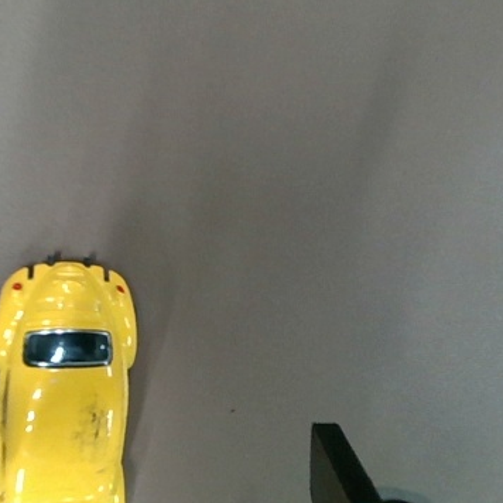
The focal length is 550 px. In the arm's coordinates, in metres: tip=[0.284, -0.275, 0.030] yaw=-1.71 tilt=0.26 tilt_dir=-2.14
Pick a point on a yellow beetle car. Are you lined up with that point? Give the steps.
Yellow beetle car: pixel (62, 353)
Where the gripper would land: (131, 375)
Error right in the picture ≈ -0.024 m
Error up in the picture ≈ 0.024 m
Picture right, in the arm's axes = (cos(yaw), sin(yaw)) = (cos(-1.71), sin(-1.71)) = (-0.139, -0.990)
Picture up, in the arm's axes = (-sin(yaw), cos(yaw)) = (0.990, -0.139)
Move = error right × picture right + error up × picture up = -0.024 × (-0.139, -0.990) + 0.024 × (0.990, -0.139) = (0.027, 0.020) m
New position = tip + move = (0.284, -0.275) + (0.027, 0.020) = (0.311, -0.255) m
Distance to move = √(0.027² + 0.020²) = 0.034 m
Lined up (within 0.02 m)? 0.034 ≥ 0.02, so no
